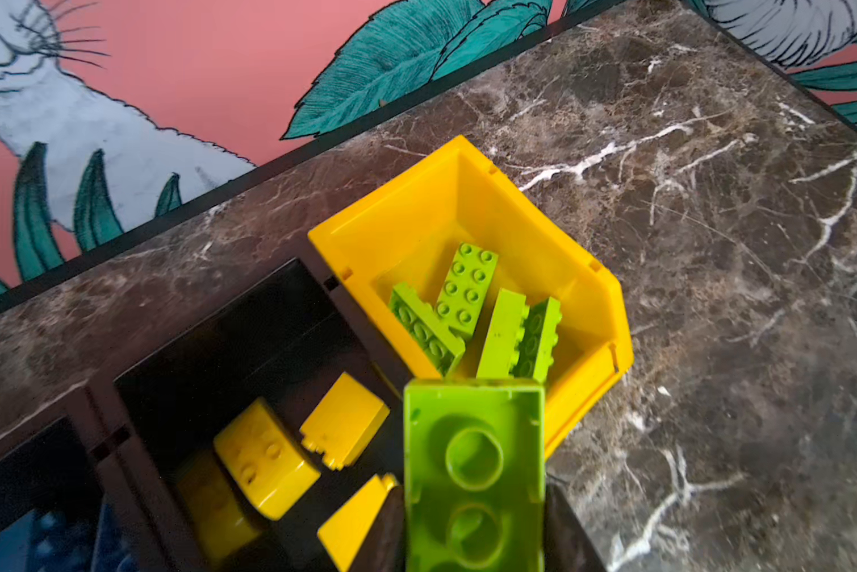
Assuming the green brick at (475, 439) stays put, should the blue lego at (40, 553) be carried down or up in the picture to reach it?
=> Up.
What displacement of the yellow lego at (275, 475), in camera-frame left/right, up/down and forward/back, would make it coincide with the blue lego at (40, 553)?
=> Left: 0.10 m, then down: 0.02 m, then back: 0.03 m.
Look at the green brick at (475, 439): is the yellow lego at (275, 475) to its left or its right in the photo?
=> Left.
